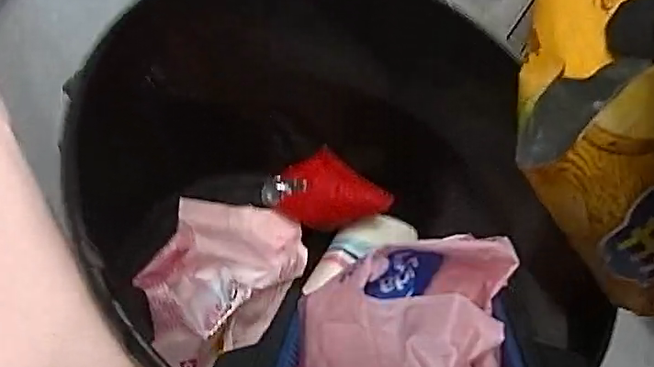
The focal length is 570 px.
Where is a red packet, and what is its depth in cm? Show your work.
Location: (335, 189)
Edge pixels: (304, 228), (349, 166)
Span in the image = √((349 − 304)² + (228 − 166)²) = 77 px
True span ≈ 4.6 cm
Depth = focal length × true span / span in the image = 570 × 4.6 / 77 = 34.1 cm
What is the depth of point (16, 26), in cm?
63.8
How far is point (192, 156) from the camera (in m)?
0.309
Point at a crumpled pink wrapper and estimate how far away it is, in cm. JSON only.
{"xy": [409, 354], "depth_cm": 10.0}
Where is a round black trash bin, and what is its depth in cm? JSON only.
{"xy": [197, 24], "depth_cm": 22.8}
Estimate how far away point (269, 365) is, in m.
0.088
